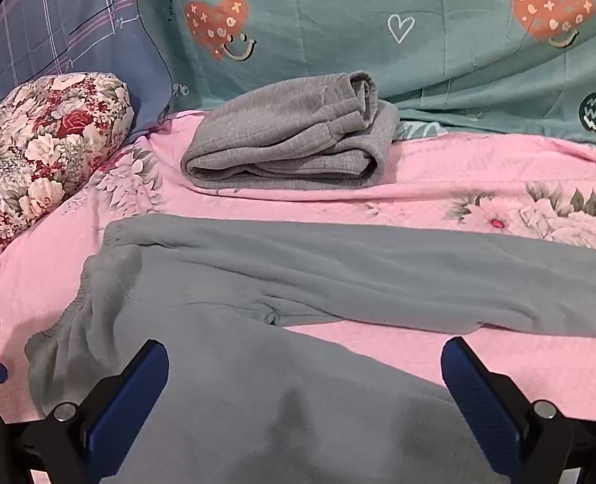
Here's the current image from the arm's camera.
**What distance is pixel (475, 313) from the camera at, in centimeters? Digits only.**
20.8

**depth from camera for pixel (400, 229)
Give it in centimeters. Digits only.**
29.9

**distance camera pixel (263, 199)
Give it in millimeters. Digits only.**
368

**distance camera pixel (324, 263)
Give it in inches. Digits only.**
10.9

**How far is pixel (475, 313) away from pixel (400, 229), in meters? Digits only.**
0.115

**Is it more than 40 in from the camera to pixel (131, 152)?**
No.

